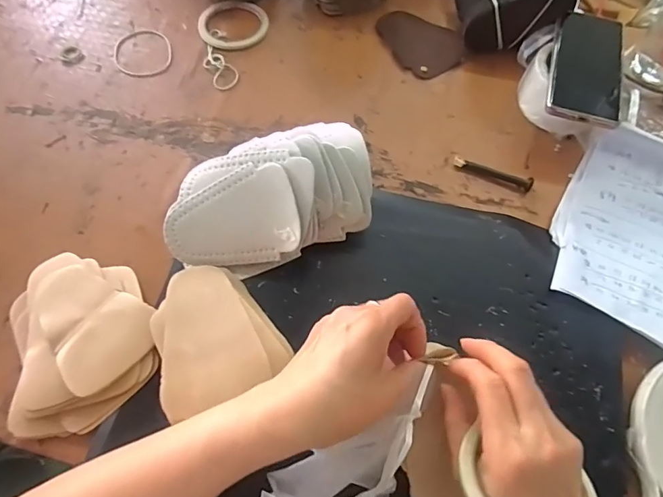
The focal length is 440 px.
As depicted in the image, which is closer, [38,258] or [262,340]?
[262,340]

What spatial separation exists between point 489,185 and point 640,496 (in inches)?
11.92

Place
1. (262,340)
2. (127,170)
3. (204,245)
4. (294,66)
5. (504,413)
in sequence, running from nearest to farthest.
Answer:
(504,413), (262,340), (204,245), (127,170), (294,66)

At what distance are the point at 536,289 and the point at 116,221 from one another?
1.402 feet

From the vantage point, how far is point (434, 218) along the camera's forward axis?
0.443m

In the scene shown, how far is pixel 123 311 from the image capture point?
0.390m

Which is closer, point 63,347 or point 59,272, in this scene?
point 63,347

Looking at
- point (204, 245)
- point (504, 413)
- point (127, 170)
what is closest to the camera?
point (504, 413)

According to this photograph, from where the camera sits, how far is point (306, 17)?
598 millimetres

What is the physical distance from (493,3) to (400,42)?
122 millimetres

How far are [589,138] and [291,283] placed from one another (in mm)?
383

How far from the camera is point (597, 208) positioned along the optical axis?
470 millimetres

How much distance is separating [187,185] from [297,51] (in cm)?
27.5

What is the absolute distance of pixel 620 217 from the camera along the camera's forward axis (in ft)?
1.525

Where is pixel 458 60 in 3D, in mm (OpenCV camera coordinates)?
(166, -248, 568)

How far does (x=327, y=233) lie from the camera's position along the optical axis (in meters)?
0.415

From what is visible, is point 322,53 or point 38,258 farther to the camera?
point 322,53

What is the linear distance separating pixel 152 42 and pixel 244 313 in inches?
16.63

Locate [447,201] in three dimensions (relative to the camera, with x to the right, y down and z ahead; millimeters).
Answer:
(127, -52, 479)

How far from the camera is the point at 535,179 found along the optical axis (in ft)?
1.623

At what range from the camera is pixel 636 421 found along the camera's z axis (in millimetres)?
370

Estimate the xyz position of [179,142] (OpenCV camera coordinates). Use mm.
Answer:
(-178, -125, 507)

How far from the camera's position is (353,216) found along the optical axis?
0.412 metres
